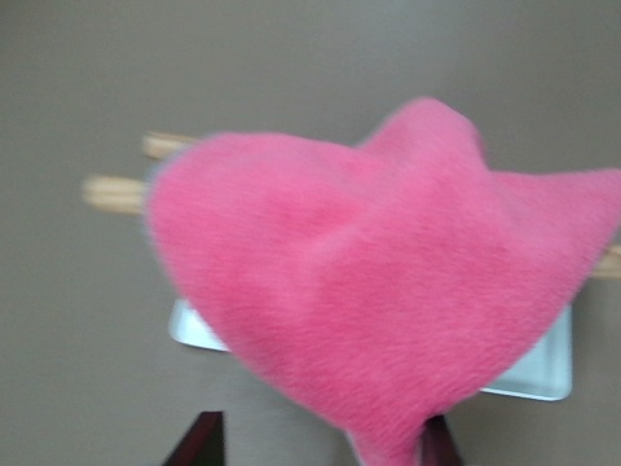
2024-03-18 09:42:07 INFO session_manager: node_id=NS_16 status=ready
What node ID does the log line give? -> The node ID is NS_16.
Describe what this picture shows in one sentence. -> A pink fuzzy cloth is held up by a dark gripper, partly hiding a pale tray and some light wooden sticks on a plain grey surface.
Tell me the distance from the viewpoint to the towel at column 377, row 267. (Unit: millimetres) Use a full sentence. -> Seen from the camera, the towel at column 377, row 267 lies at a depth of 151 mm.
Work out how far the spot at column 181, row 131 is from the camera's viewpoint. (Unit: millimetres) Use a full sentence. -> The distance from the camera to the spot at column 181, row 131 is 375 mm.
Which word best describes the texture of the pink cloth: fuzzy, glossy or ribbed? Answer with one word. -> Fuzzy
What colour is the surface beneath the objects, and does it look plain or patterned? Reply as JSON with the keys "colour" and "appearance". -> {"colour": "grey", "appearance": "plain"}
